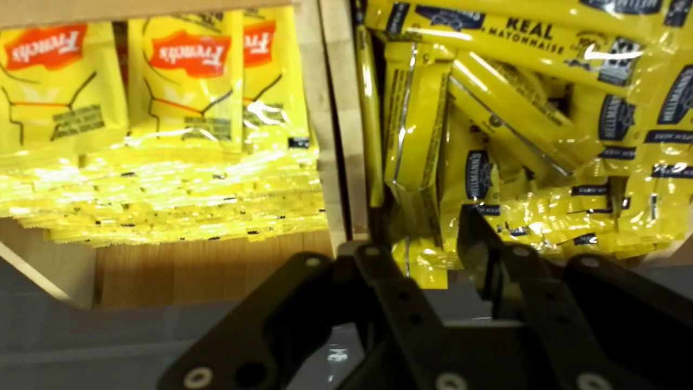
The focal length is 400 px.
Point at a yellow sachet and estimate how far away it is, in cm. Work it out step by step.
Location: (63, 119)
Endpoints: (53, 26), (65, 157)
Span in the image = sqrt((65 - 53)^2 + (157 - 26)^2) = 132 px
Real span ≈ 3.8 cm
Depth = focal length * real span / span in the image = 400 * 3.8 / 132 = 11.5 cm
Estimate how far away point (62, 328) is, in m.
0.256
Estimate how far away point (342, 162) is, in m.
0.158
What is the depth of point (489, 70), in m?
0.152
